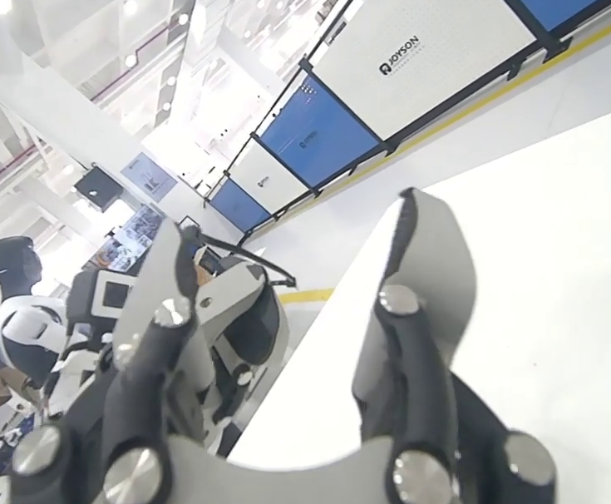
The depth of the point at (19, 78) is 4.73 m.
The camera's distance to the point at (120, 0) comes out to 6.28 m.
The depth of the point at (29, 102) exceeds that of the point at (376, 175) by 1.76 m.
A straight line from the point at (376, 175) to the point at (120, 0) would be 6.43 m long.
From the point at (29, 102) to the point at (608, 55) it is 6.06 m.
